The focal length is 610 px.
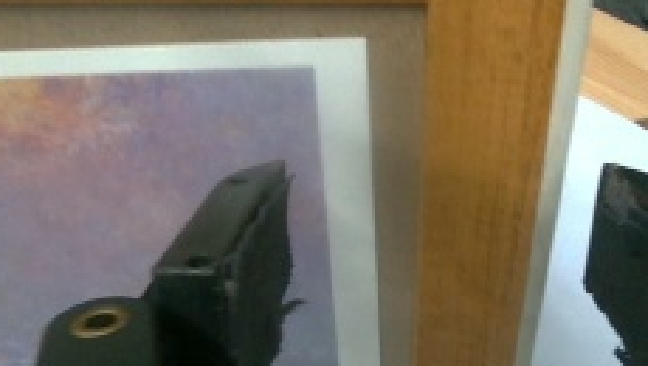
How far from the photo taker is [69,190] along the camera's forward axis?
0.107 metres

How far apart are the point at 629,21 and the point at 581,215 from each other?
1.175 meters

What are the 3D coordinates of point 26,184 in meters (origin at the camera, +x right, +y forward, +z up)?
(-0.048, 0.105, 0.000)

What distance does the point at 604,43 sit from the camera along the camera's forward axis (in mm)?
358

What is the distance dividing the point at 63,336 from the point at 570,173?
0.262m

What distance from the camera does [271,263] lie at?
0.084 metres

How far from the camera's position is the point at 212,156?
97 mm

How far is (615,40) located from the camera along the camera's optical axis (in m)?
0.360

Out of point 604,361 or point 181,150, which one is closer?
point 181,150

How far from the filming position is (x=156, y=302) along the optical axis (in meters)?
0.070

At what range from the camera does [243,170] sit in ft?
0.315

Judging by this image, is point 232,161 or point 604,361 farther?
point 604,361

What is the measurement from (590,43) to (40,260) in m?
0.338

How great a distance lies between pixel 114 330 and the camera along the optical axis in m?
0.066

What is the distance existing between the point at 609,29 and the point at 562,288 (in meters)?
0.199

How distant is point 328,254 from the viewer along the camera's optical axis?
0.331 ft

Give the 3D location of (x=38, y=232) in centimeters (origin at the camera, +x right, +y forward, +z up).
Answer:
(-5.0, 11.2, -0.9)

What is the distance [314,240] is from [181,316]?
34 mm

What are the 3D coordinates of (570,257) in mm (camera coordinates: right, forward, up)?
(106, 255, -32)

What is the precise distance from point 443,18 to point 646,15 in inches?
53.94
